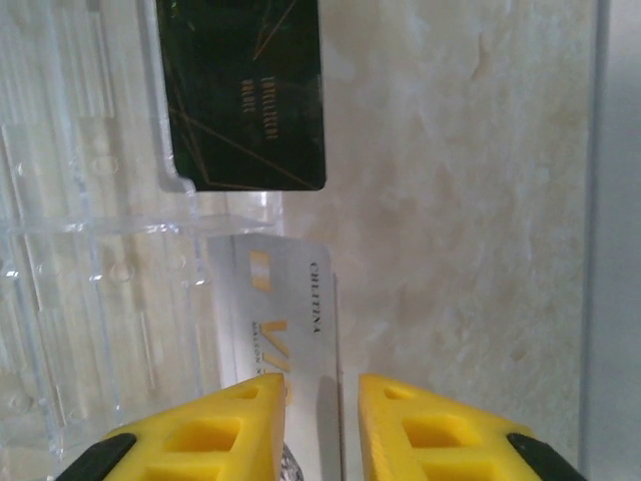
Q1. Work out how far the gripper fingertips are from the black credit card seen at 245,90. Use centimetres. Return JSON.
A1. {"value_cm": 7.6}

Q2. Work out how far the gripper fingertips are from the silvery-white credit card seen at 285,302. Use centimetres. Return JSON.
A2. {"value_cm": 2.4}

